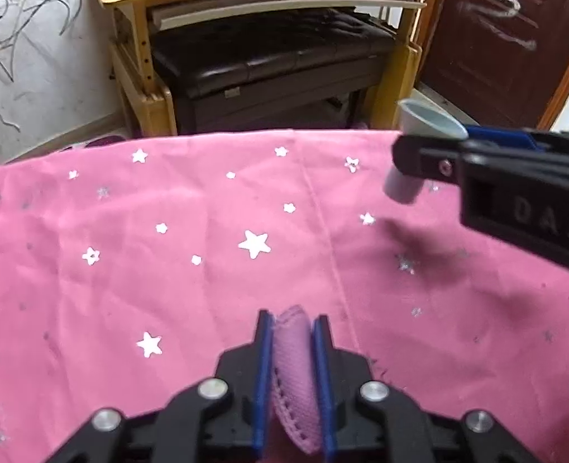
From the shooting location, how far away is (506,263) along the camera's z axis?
0.172 metres

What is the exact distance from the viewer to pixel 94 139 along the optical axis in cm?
126.9

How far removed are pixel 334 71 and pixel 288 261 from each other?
108.7 cm

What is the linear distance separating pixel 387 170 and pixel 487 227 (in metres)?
0.143

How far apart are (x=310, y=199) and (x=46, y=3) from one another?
4.339 ft

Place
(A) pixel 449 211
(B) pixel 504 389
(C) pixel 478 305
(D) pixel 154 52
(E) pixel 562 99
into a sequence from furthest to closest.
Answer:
1. (E) pixel 562 99
2. (D) pixel 154 52
3. (A) pixel 449 211
4. (C) pixel 478 305
5. (B) pixel 504 389

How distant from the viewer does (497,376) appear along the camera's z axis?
0.130 m

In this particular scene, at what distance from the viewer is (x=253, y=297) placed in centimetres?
15.0

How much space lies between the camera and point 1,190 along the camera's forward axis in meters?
0.177

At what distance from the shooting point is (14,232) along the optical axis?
15.9cm

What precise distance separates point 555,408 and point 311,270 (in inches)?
5.96

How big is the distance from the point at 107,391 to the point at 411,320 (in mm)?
137

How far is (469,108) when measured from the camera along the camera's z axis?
1597 millimetres

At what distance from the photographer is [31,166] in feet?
0.622

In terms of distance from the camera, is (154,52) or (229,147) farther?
(154,52)

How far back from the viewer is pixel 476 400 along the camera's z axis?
0.123m

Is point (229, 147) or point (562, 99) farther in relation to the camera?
point (562, 99)

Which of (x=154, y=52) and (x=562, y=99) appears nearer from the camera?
(x=154, y=52)

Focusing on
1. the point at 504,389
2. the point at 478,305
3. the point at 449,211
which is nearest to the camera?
the point at 504,389

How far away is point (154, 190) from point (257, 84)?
2.773 ft

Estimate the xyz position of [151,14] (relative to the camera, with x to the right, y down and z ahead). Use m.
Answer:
(-0.309, -0.503, 0.641)

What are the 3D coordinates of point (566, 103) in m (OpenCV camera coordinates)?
(1.229, -0.580, 1.052)

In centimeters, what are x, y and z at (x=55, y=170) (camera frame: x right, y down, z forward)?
(-15.1, -4.1, 18.8)
